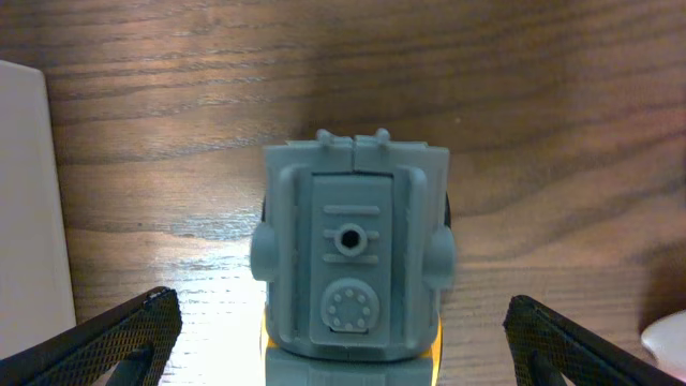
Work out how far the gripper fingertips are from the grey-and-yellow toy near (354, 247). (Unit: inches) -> That's about 1.2in.
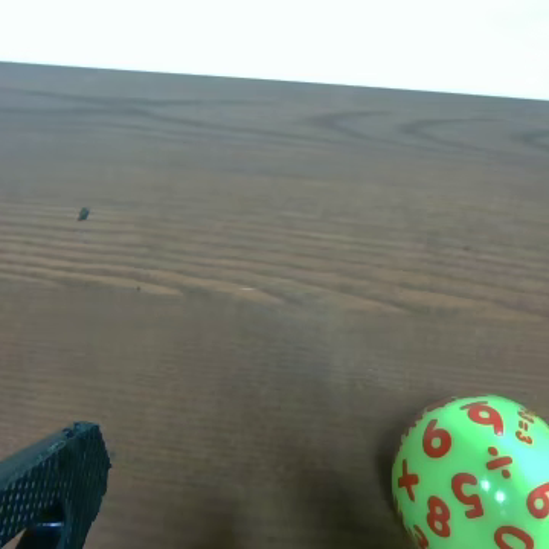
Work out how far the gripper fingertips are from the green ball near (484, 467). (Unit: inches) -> That's about 3.3in.
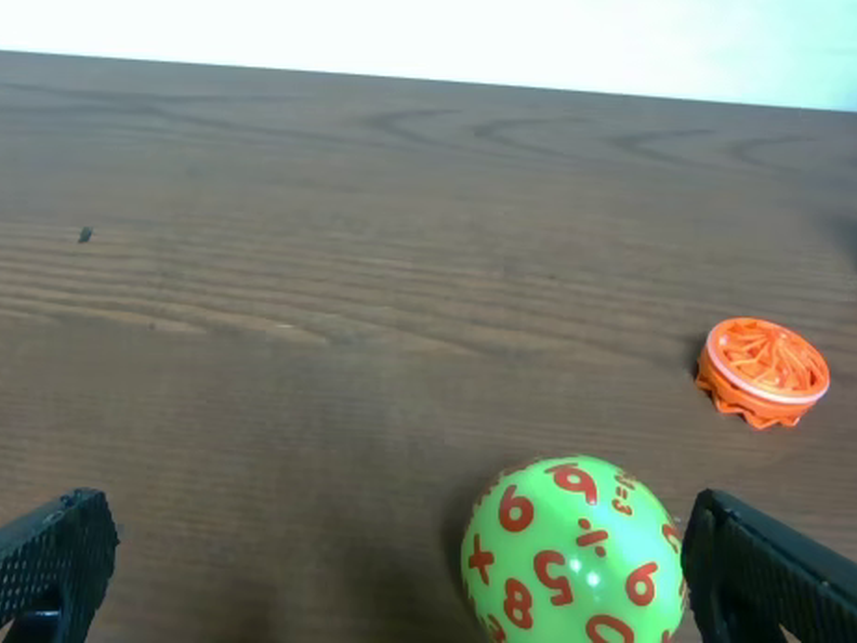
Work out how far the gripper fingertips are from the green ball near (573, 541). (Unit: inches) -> That's about 3.3in.
